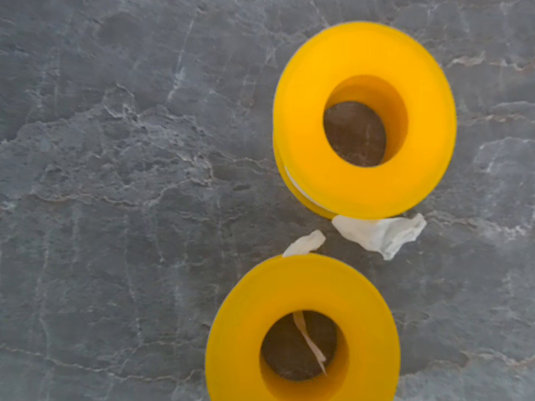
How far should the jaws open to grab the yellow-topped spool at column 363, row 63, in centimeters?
Just about 5.8 centimeters.
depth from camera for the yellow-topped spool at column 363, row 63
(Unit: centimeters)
I'd estimate 11.7 centimeters.
